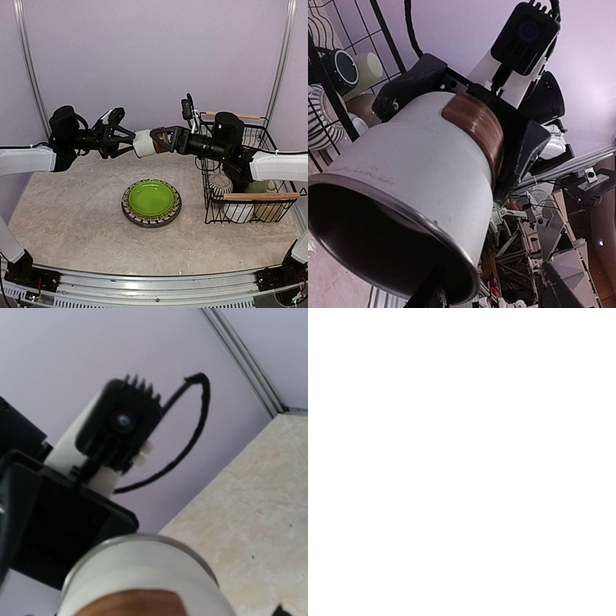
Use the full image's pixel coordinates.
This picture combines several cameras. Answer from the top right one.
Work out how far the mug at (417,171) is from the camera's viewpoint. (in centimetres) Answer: 7.3
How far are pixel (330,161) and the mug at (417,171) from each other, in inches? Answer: 16.1
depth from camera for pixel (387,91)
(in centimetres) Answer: 13.4
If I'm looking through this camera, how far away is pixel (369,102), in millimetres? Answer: 503
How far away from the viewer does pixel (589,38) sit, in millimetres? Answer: 622
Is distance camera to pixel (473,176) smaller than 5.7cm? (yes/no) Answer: no
